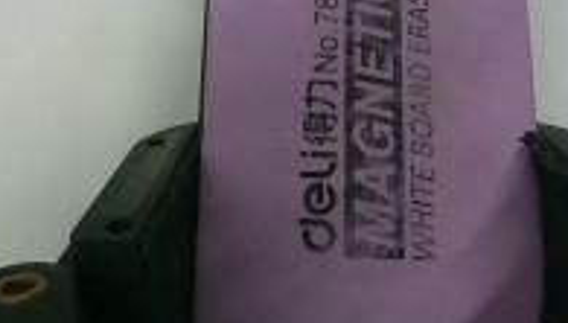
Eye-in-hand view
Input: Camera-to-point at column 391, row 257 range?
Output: 3.1 inches
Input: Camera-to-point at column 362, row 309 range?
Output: 3.1 inches
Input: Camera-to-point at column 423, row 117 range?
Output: 3.3 inches
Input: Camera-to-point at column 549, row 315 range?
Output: 3.1 inches
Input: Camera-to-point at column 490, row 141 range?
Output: 3.2 inches
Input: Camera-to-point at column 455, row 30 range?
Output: 3.4 inches
